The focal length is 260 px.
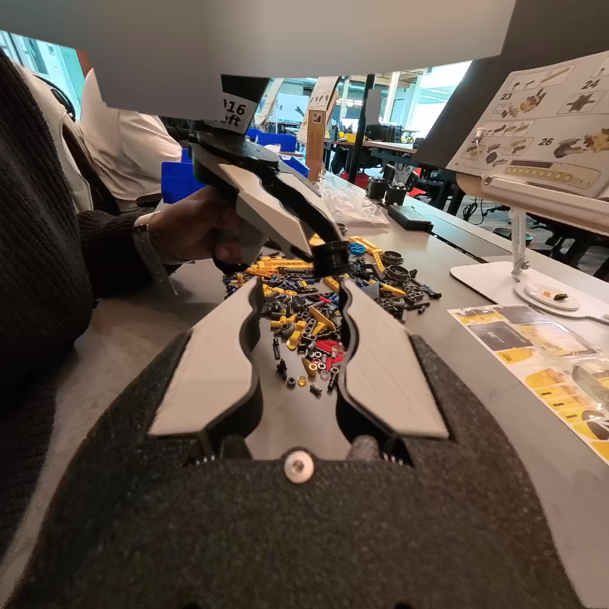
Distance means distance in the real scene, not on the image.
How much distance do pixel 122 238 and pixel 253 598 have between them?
354 mm

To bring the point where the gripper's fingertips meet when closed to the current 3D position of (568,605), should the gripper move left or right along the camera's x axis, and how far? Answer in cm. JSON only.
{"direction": "right", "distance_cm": 4.1}

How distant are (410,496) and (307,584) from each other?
0.023 metres

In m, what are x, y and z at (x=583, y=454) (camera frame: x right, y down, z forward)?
(0.205, 0.110, 0.188)

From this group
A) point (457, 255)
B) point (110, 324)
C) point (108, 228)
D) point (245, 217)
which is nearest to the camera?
point (245, 217)

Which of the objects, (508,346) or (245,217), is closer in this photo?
(245,217)

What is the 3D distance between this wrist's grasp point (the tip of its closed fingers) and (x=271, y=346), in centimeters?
12.0

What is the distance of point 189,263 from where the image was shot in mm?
381

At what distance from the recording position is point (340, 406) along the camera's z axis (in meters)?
0.077

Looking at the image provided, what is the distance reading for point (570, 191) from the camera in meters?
0.257

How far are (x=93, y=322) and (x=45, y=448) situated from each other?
0.138 m

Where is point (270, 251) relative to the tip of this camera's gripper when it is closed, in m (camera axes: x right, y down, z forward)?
(-0.058, -0.075, 0.278)

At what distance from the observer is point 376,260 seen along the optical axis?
418mm

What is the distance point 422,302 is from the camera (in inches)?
13.38

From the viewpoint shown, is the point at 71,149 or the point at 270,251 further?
the point at 71,149

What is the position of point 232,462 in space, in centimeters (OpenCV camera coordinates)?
(-1.5, 3.3, 5.2)

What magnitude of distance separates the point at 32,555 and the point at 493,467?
7.59 inches

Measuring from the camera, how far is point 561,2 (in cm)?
29.9

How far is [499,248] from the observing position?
0.530 m

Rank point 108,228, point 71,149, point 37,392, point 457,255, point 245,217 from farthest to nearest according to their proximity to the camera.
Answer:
point 71,149 > point 457,255 > point 108,228 > point 37,392 > point 245,217

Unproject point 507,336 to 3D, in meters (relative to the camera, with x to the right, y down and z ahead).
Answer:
(0.232, 0.037, 0.291)

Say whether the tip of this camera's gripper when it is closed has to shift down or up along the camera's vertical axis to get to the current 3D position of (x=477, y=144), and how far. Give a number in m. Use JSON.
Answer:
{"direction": "up", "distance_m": 0.206}

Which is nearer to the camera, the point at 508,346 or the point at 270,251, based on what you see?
the point at 508,346

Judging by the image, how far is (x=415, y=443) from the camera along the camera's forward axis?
60mm

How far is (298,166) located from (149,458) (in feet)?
2.215

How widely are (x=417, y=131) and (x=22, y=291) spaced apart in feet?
20.251

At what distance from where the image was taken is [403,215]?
0.598 metres
